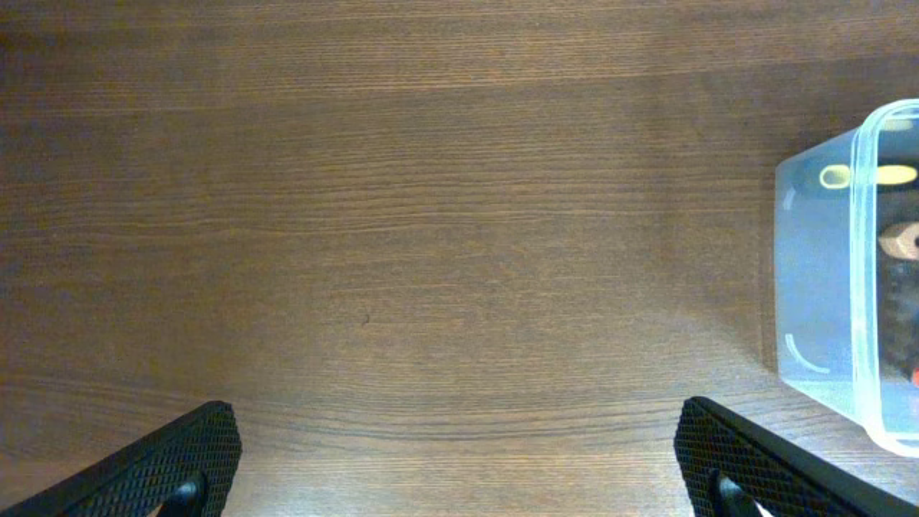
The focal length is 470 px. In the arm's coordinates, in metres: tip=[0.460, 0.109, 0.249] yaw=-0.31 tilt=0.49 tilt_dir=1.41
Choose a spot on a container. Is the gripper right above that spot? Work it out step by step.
Container: pixel (847, 287)
Where the gripper would land: (486, 314)
Offset right in the picture ≈ 0.202 m
Offset up in the picture ≈ 0.025 m
Picture right, in the arm's axes = (cos(yaw), sin(yaw)) = (cos(-0.31), sin(-0.31)) = (0.952, -0.305)
Picture up, in the arm's axes = (-sin(yaw), cos(yaw)) = (0.305, 0.952)
Move = offset right × picture right + offset up × picture up = 0.202 × (0.952, -0.305) + 0.025 × (0.305, 0.952) = (0.200, -0.038) m
Goal = tip + move = (0.460, 0.109) + (0.200, -0.038) = (0.660, 0.071) m
Length of the move = √(0.200² + (-0.038)²) = 0.204 m
Lined up (within 0.02 m)? 0.204 ≥ 0.02, so no
